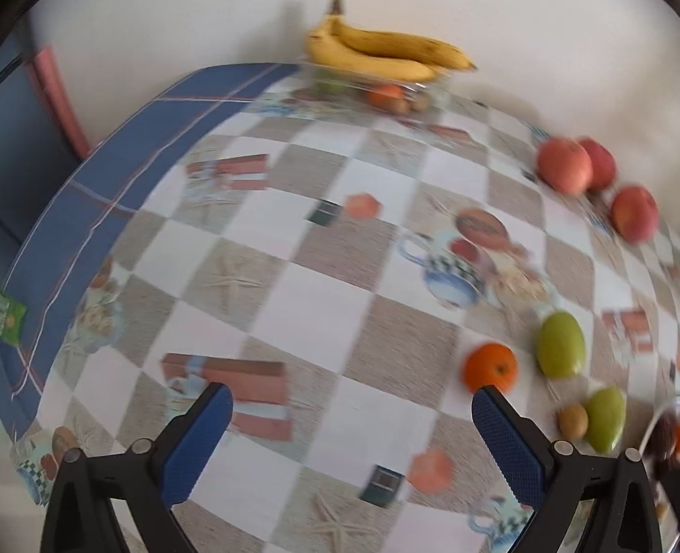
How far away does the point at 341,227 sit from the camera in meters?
0.23

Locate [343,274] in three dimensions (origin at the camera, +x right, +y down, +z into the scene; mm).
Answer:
(2, -1, 207)

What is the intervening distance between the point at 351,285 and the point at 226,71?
515mm

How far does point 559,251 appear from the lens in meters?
0.22

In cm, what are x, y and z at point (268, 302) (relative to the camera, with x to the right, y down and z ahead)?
(-5.0, 1.8, 19.6)

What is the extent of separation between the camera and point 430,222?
9.00 inches

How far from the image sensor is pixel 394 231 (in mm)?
224

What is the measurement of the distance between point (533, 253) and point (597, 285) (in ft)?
0.28

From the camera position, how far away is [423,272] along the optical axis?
8.16 inches

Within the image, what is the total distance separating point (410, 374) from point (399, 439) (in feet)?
0.14

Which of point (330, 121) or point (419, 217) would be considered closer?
point (419, 217)

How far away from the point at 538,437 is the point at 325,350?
137 mm

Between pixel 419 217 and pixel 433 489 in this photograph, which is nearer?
pixel 433 489

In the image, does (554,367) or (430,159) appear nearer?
(554,367)

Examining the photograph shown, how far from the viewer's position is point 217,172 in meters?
0.26

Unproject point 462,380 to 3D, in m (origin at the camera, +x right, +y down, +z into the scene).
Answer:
(0.081, 0.067, 0.169)

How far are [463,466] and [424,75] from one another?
0.38m

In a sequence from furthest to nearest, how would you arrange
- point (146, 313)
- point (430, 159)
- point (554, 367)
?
point (430, 159) > point (146, 313) > point (554, 367)

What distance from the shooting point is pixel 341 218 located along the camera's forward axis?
0.23 m

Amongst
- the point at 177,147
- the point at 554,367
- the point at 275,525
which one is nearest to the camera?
the point at 275,525

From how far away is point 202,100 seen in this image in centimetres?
36.2

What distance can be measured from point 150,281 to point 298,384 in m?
0.15

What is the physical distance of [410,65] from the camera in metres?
0.27
